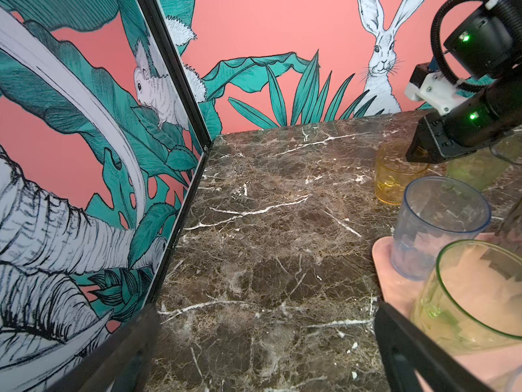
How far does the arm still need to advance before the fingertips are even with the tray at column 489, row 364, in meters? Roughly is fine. 0.08 m
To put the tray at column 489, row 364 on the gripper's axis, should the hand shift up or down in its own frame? Down
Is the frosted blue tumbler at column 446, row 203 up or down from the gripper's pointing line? Down
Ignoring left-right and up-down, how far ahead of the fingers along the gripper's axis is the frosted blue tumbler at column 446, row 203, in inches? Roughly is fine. 7 in
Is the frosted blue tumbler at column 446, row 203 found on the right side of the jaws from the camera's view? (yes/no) Yes
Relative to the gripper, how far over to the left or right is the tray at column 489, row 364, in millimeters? 271 mm right
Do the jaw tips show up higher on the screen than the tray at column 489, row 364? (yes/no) Yes
